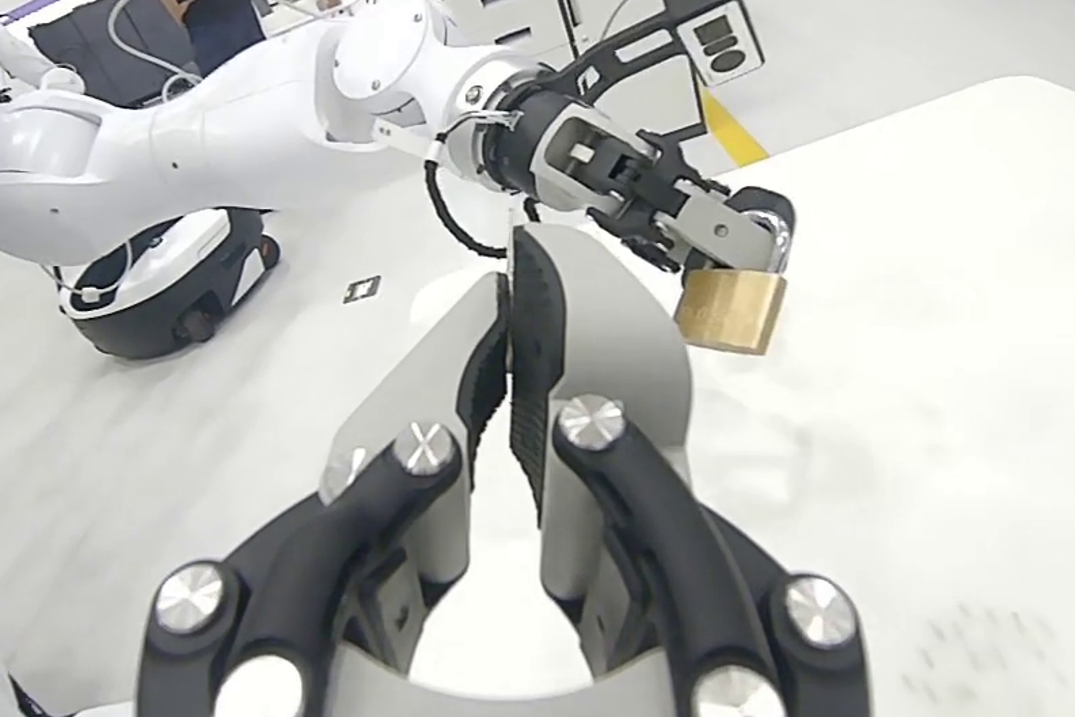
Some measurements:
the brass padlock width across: 42 mm
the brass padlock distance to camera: 286 mm
